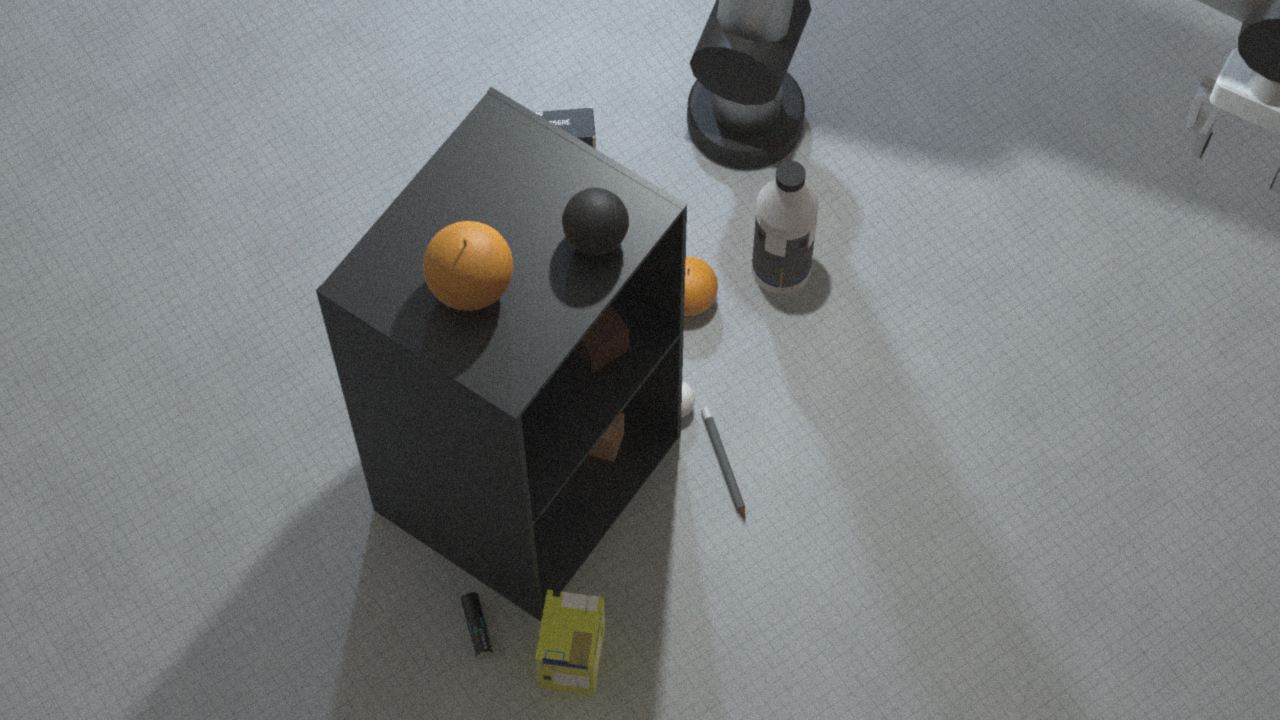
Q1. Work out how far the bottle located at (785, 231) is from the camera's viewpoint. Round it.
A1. 2.4 m

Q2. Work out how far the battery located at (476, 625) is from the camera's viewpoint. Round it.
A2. 2.4 m

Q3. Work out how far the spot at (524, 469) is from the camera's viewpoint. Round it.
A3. 2.1 m

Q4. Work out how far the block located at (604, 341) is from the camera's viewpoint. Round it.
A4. 2.2 m

